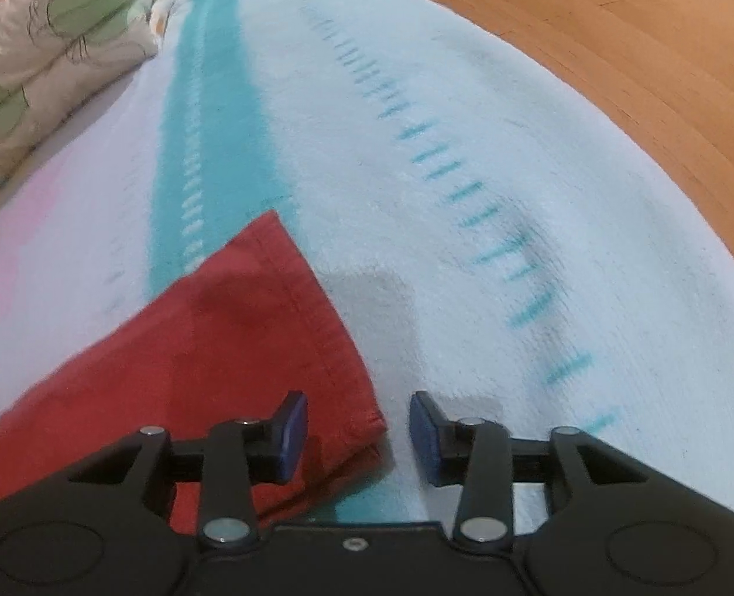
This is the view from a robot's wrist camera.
Is pixel (222, 199) located more distant from the camera compared to pixel (74, 238)? (yes/no)

no

Give me the range from the camera to pixel (345, 109). Use millimeters.

274 millimetres

Depth estimate for pixel (501, 430), please. Use millimeters.

91 millimetres

Nearer to camera: pixel (586, 552), or pixel (346, 499)?

pixel (586, 552)

